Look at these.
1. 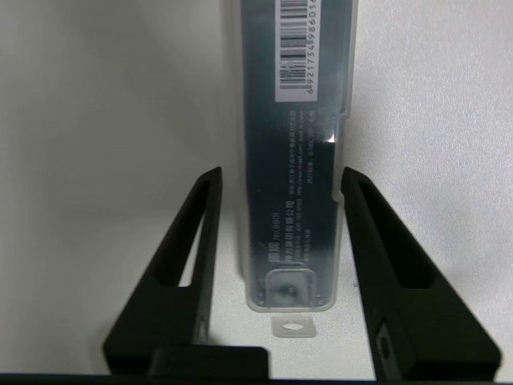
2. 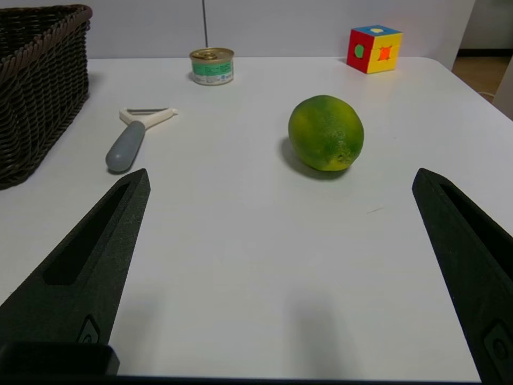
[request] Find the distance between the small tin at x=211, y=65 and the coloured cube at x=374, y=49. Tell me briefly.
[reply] Around 25 cm, point to point.
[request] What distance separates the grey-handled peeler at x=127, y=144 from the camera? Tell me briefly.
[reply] 35 cm or so.
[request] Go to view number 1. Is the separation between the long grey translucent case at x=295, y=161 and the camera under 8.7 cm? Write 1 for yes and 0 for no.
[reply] 0
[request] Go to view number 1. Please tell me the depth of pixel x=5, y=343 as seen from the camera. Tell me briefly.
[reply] Depth: 17 cm.
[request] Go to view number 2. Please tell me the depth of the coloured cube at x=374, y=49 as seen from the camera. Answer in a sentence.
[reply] The camera is 53 cm from the coloured cube at x=374, y=49.
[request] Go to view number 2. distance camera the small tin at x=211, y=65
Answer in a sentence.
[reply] The depth is 49 cm.
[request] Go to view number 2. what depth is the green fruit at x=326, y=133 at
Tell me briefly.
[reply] Somewhere near 30 cm.
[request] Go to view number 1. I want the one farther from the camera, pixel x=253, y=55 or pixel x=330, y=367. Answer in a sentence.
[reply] The more distant is pixel x=330, y=367.
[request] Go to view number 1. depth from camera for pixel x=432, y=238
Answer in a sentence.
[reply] It's roughly 15 cm from the lens.
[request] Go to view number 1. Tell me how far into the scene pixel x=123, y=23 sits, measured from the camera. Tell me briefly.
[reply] Around 12 cm.
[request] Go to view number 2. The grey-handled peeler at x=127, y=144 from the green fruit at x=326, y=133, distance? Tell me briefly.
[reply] 20 cm or so.
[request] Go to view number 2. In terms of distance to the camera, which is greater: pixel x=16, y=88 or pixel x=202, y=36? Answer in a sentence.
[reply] Pixel x=202, y=36 is the farther one.
